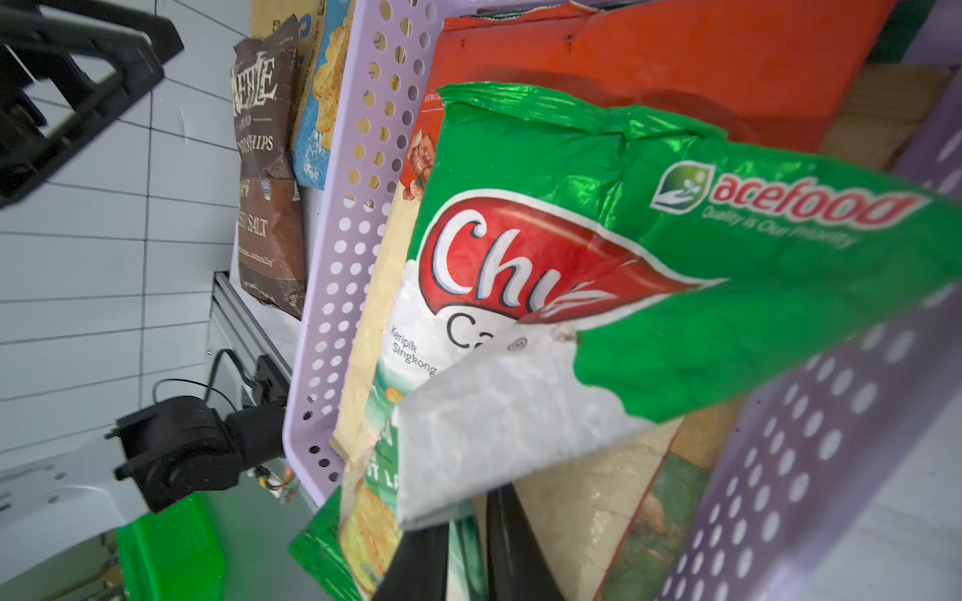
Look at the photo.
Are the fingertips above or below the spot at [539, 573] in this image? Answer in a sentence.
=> In the image, the fingertips are above the spot at [539, 573].
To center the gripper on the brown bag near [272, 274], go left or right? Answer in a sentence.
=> In this image, the brown bag near [272, 274] sits on the gripper's left.
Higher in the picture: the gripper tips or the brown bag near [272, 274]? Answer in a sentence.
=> The brown bag near [272, 274] is higher in the picture.
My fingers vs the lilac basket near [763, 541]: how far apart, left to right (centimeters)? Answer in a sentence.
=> The left/right displacement of the lilac basket near [763, 541] relative to the tool tip is 9 cm to the right.
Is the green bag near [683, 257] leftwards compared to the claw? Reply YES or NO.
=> NO
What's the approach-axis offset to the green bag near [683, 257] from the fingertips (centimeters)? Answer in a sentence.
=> The gripper's remaining advance to be level with the green bag near [683, 257] is 4 cm.
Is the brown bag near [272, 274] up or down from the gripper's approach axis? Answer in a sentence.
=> In the gripper's own frame, the vertical direction toward the brown bag near [272, 274] is down.
